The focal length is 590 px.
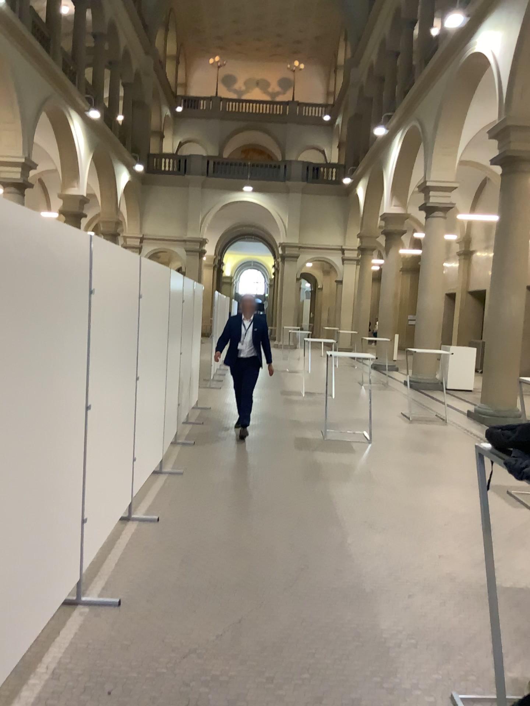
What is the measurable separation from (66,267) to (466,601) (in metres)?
2.80

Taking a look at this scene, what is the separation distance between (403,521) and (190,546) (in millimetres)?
1678

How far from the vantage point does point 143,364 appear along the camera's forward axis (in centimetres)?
453

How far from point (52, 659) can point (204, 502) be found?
2.25 m

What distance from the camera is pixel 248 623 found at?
2.98m

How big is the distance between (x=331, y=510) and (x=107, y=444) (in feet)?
6.56

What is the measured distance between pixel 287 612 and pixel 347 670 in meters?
0.53

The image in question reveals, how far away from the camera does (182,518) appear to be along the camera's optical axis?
439cm

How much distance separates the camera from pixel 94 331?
3.14 metres

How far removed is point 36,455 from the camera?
2.40m

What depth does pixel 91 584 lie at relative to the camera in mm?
3262

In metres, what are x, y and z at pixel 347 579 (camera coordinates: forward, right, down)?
(3.51, 0.50, 1.40)

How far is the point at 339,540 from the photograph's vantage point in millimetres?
4102

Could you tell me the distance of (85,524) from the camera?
3307 millimetres

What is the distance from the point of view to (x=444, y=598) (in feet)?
10.9

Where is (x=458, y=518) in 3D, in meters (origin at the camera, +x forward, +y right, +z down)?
(4.65, 1.54, 1.37)

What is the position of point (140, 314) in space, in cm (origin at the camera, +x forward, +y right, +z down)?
(436, -91, -23)

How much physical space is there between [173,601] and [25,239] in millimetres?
2050
